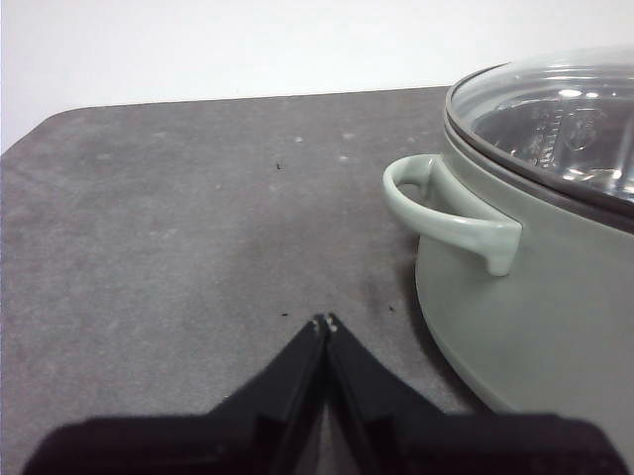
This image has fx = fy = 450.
Of the surface at (372, 150) and the surface at (463, 157), the lower depth value goes to the surface at (463, 157).
Of the surface at (379, 324) and the steamer at (535, 298), the more remote from the camera is the surface at (379, 324).
From the viewpoint of this photo, the surface at (43, 40) is 64.8 centimeters away.
In camera coordinates, the surface at (13, 134) has a depth of 71.1 centimeters.
Relative to the camera, the surface at (344, 276) sits at a depth of 33.5 centimeters.
The camera is separated from the surface at (29, 144) by 57.9 centimeters.
The vector from the surface at (372, 150) to the steamer at (535, 298) has a length of 38.1 centimeters.
